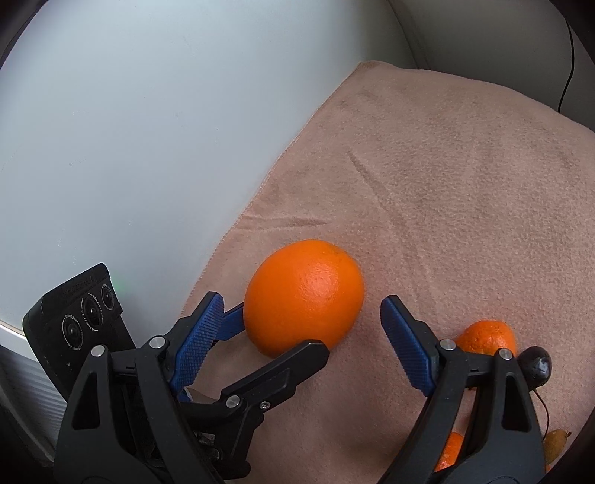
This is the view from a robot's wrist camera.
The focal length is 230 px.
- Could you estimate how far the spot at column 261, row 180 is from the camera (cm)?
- 23 cm
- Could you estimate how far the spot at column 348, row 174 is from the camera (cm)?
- 18 cm
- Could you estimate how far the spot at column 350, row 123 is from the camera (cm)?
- 20 cm
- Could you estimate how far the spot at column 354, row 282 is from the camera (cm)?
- 11 cm
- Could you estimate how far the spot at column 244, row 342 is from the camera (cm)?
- 17 cm
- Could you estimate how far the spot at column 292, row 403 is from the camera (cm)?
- 13 cm
